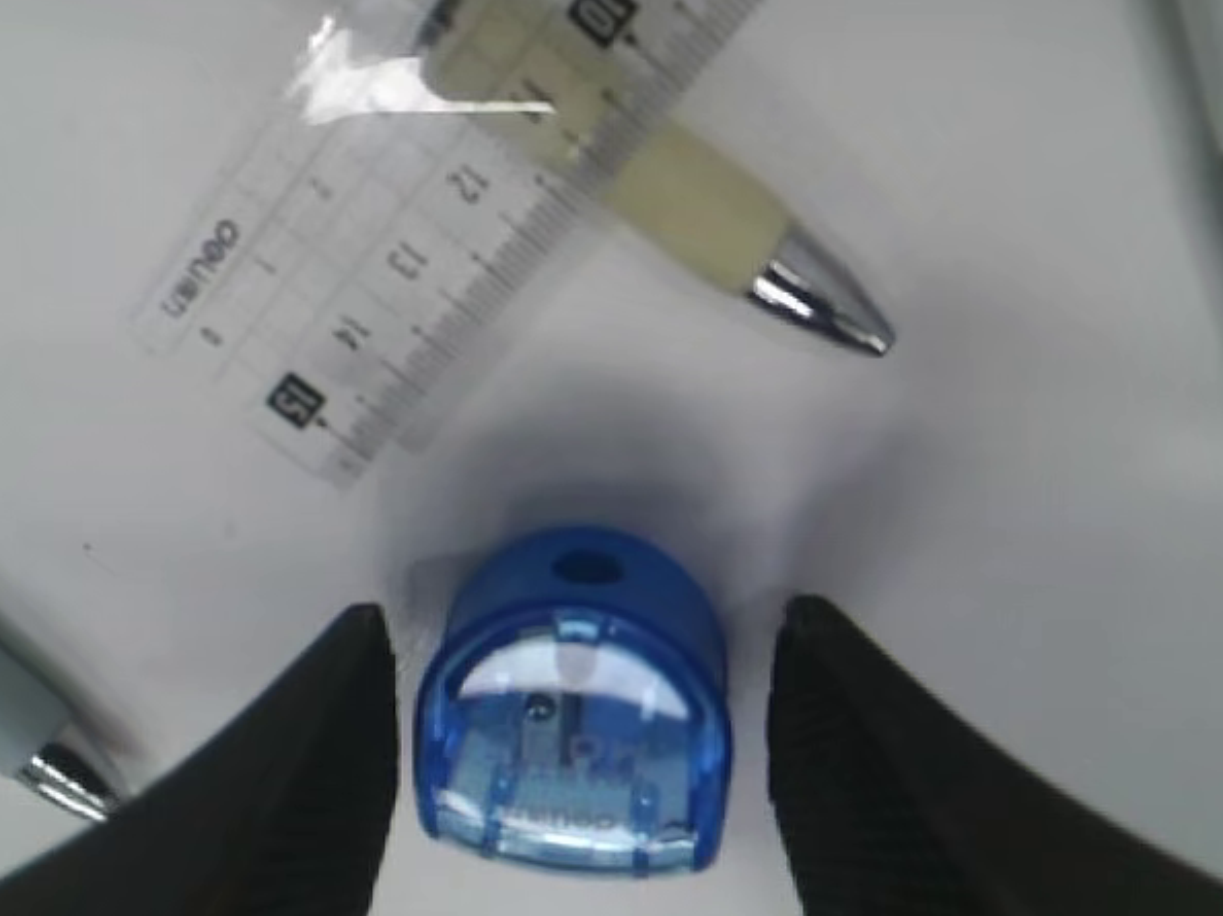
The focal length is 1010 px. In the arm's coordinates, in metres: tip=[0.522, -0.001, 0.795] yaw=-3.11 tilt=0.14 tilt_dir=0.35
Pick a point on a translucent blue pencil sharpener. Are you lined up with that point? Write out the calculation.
Translucent blue pencil sharpener: at (575, 711)
Where the gripper would land: (574, 629)
Error right in the image ≈ 0.001 m
Error up in the image ≈ -0.003 m
Image right, in the arm's axes = (cos(yaw), sin(yaw)) = (cos(-3.11), sin(-3.11)) = (-1.000, -0.032)
Image up, in the arm's axes = (-sin(yaw), cos(yaw)) = (0.032, -1.000)
Move = error right * image right + error up * image up = 0.001 * (-1.000, -0.032) + (-0.003) * (0.032, -1.000) = (-0.001, 0.003) m
Goal = tip + move = (0.522, -0.001) + (-0.001, 0.003) = (0.521, 0.002) m
Distance to move = sqrt((-0.001)^2 + 0.003^2) = 0.003 m
Lined up (within 0.02 m)? 0.003 < 0.02, so yes
